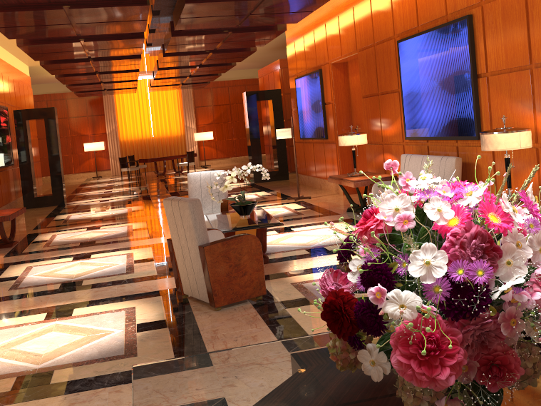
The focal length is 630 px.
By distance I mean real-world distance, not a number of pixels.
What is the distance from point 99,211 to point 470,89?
9.09 m

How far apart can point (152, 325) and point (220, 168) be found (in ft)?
67.8

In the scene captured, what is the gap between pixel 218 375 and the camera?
6.70 feet

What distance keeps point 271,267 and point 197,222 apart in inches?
68.0

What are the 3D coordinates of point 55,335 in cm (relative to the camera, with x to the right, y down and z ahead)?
(-173, 106, 518)

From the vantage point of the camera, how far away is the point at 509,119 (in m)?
6.73

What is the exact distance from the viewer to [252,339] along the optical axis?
4619mm

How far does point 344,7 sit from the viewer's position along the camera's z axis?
1119cm

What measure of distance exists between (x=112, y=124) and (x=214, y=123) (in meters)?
4.43

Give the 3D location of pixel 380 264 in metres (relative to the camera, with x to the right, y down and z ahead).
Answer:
(0.24, 0.13, 1.37)

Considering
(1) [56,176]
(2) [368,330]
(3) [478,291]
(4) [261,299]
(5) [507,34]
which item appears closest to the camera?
(3) [478,291]

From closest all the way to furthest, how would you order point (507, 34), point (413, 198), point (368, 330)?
point (368, 330) < point (413, 198) < point (507, 34)

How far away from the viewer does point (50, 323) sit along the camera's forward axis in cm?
554

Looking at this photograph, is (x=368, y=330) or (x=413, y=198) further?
(x=413, y=198)

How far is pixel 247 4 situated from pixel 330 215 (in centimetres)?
353

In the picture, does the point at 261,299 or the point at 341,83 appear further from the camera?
the point at 341,83

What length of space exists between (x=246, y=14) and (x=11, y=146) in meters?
8.50

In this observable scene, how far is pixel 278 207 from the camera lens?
11772mm

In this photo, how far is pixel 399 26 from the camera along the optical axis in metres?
9.05

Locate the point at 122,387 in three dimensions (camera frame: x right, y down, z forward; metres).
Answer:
(-0.91, 1.13, 3.99)

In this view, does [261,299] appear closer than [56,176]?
Yes

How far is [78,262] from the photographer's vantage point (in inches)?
324

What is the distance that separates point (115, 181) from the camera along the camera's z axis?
23377mm
